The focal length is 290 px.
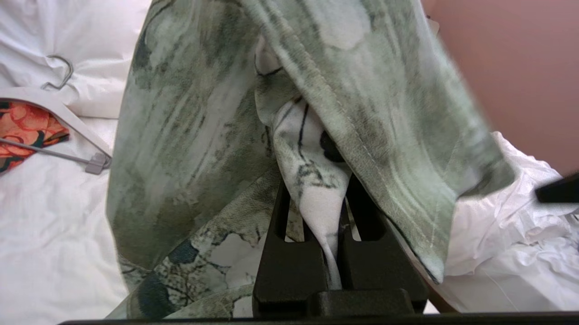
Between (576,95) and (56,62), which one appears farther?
(576,95)

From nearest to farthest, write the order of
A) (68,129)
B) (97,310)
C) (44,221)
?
(97,310) < (44,221) < (68,129)

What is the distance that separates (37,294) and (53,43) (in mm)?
575

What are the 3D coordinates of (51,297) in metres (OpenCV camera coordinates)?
(-0.328, 0.184, 0.396)

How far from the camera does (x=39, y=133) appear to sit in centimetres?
63.1

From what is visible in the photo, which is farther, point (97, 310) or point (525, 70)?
point (525, 70)

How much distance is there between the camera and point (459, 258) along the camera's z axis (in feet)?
3.100

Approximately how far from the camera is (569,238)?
40.32 inches

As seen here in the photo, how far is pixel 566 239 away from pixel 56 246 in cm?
144.8

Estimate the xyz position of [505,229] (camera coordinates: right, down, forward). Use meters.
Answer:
(0.682, 0.207, 0.912)

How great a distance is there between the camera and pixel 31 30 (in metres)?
0.651

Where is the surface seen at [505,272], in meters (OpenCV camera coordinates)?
(0.675, 0.337, 0.899)

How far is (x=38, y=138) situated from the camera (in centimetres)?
62.4

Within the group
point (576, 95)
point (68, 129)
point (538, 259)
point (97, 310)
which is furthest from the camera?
point (576, 95)

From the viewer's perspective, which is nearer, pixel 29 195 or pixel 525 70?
pixel 29 195

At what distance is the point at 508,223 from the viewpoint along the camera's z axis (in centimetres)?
91.9

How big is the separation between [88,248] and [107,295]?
97 millimetres

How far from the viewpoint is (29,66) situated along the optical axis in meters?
0.649

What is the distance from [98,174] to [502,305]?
120.9cm

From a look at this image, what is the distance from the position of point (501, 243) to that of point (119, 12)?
1.276 meters

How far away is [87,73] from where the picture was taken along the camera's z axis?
0.702 m

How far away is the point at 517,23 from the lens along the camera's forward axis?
1.570 metres

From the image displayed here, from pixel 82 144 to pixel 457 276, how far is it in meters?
1.196
